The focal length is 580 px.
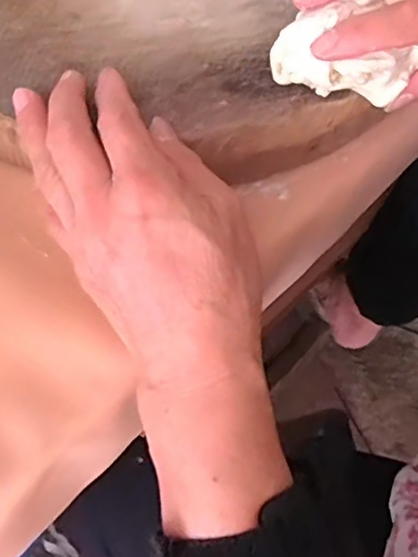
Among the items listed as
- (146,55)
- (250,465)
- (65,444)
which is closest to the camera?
(250,465)

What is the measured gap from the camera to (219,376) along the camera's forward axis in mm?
224

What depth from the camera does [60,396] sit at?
0.261 m

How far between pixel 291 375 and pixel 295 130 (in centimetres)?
74.0

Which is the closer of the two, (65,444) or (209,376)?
(209,376)

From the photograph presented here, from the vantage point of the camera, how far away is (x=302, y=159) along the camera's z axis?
30.7 centimetres

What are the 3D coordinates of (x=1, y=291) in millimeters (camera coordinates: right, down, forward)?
(-94, 5, 274)

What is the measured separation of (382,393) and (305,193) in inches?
29.21

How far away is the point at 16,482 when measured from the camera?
25.1cm

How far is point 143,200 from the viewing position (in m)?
0.220

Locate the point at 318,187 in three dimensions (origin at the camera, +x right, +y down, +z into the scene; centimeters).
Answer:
(6.0, -5.0, 31.1)

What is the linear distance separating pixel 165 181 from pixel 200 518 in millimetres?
122

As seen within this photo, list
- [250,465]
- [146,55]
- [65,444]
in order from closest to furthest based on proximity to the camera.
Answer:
[250,465] < [65,444] < [146,55]

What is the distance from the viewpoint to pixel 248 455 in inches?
8.65

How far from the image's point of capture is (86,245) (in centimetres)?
23.6

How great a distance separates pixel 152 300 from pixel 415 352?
34.07 inches

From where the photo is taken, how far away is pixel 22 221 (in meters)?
0.291

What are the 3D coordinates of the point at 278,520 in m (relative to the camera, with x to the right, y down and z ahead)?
(0.026, 0.087, 0.224)

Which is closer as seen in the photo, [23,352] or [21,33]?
[23,352]

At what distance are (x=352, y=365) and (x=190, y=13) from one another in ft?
2.594

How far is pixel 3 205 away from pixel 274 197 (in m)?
0.137

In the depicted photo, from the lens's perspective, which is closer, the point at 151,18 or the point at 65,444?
the point at 65,444

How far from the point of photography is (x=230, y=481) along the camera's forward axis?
21.6 cm
